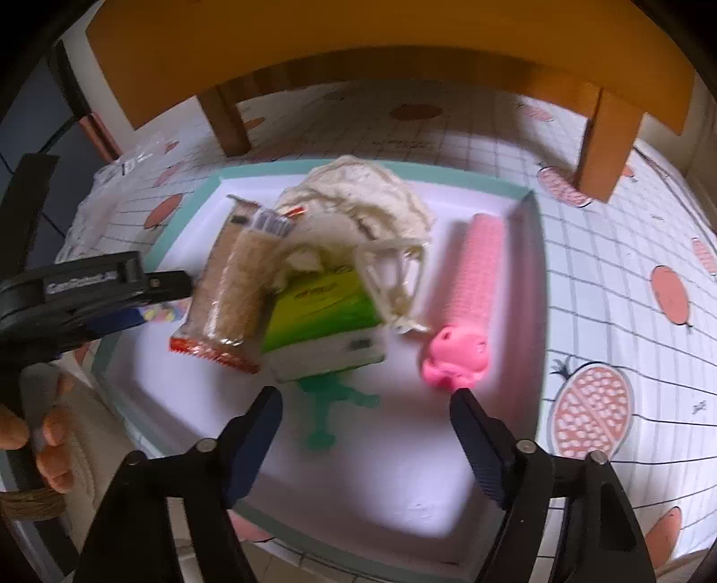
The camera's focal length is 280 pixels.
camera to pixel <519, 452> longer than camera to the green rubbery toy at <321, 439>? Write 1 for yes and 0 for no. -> 0
